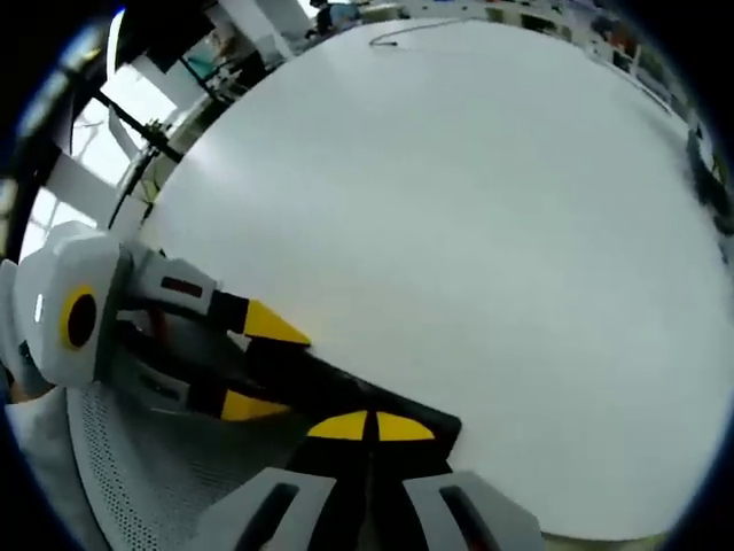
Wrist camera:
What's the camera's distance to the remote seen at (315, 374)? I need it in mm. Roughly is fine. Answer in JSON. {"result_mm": 143}
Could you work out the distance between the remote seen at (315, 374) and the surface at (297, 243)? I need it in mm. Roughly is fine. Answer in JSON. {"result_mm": 109}
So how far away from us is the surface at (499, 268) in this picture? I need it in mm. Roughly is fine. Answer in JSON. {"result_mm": 140}
